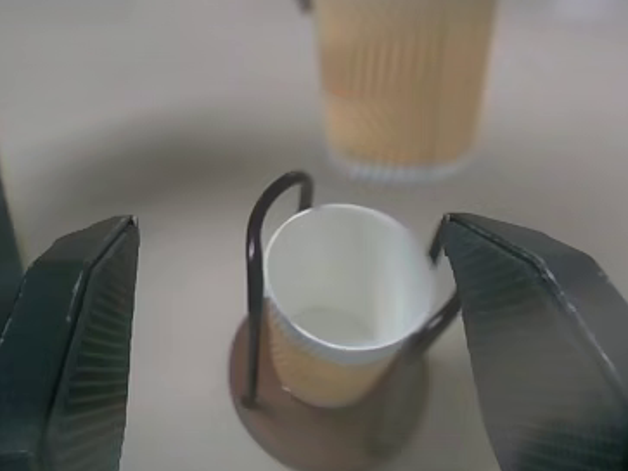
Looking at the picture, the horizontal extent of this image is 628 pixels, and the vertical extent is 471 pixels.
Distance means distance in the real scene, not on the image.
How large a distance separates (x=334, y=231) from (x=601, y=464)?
0.776ft

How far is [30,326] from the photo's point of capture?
2.69 inches

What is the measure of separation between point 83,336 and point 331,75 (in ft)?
0.61

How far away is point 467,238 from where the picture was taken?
0.316 feet

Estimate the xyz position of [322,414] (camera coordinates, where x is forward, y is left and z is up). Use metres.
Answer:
(0.345, -0.003, -0.087)

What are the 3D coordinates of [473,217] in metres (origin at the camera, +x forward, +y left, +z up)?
(0.099, -0.022, 0.003)

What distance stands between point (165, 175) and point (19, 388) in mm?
376

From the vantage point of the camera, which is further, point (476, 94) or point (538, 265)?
point (476, 94)

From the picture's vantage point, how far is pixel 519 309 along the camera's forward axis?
83 mm

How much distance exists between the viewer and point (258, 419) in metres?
0.34

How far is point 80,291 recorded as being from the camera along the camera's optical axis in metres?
0.07

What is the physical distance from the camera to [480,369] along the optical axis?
9.4 centimetres

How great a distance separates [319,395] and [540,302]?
0.26 metres

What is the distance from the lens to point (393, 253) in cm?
30.3

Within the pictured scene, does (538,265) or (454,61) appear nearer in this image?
(538,265)

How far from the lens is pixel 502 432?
0.287ft

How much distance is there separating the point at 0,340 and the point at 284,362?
258 mm

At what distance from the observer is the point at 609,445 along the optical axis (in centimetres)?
6.9

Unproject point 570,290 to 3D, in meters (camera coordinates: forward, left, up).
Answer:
(0.078, -0.027, -0.006)

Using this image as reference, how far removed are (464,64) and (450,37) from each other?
0.043 feet
